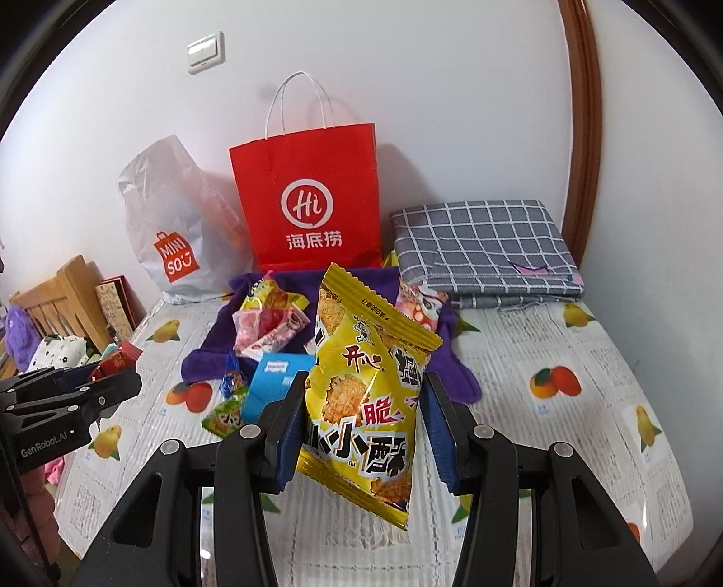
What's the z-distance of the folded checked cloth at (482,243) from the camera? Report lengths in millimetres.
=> 472 mm from the camera.
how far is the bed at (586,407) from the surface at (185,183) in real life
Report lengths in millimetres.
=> The distance is about 670 mm.
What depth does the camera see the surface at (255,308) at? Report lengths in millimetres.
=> Estimated at 379 mm.
